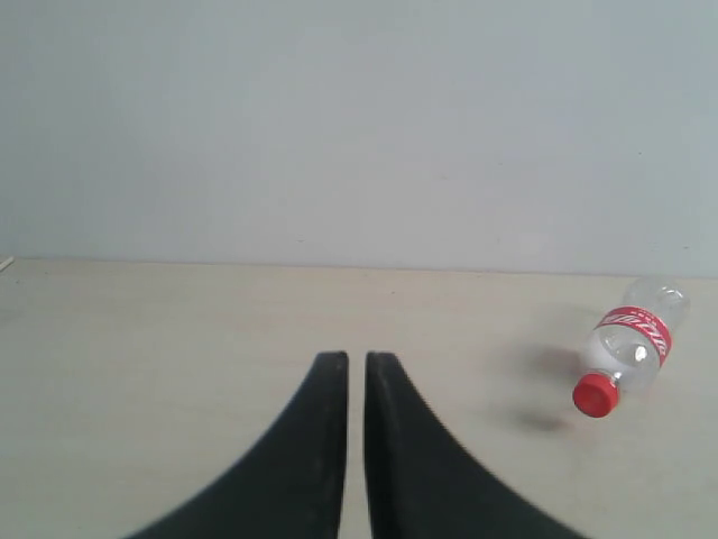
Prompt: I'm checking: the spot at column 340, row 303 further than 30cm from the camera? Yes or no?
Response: Yes.

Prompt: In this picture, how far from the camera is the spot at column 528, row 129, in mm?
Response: 621mm.

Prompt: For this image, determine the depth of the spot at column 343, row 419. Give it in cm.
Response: 9.8cm.

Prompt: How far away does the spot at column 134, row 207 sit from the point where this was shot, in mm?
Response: 662mm.

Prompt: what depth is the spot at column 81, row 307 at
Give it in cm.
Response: 59.4cm.

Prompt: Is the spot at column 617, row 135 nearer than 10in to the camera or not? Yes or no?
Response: No.

